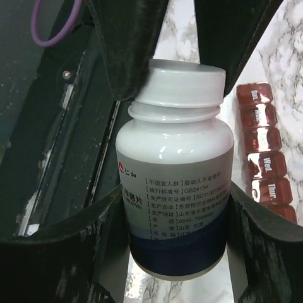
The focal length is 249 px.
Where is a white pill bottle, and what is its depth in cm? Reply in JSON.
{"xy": [175, 171], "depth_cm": 8.8}
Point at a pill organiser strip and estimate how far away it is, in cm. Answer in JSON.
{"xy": [263, 152], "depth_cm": 26.7}
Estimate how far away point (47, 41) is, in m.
0.36
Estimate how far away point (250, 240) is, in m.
0.08
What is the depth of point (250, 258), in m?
0.08
